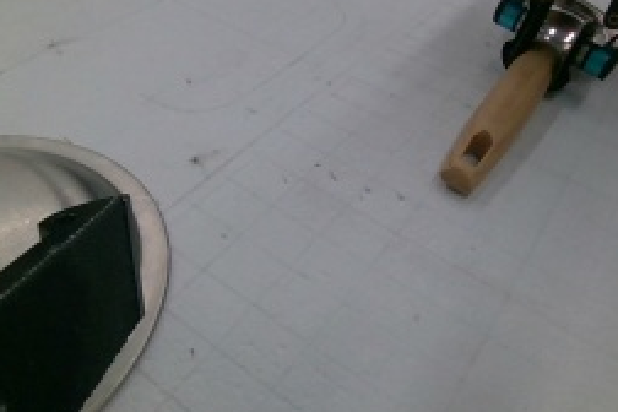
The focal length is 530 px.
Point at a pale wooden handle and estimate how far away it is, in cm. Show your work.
Location: (501, 116)
Endpoints: (482, 105), (518, 130)
Span in pixels = √((518 - 482)² + (130 - 105)²) = 44 px
True span ≈ 2.1 cm
Depth = focal length × true span / span in pixels = 530 × 2.1 / 44 = 25.3 cm
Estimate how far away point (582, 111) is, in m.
0.292
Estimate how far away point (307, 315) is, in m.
0.184
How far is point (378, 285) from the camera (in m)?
0.196
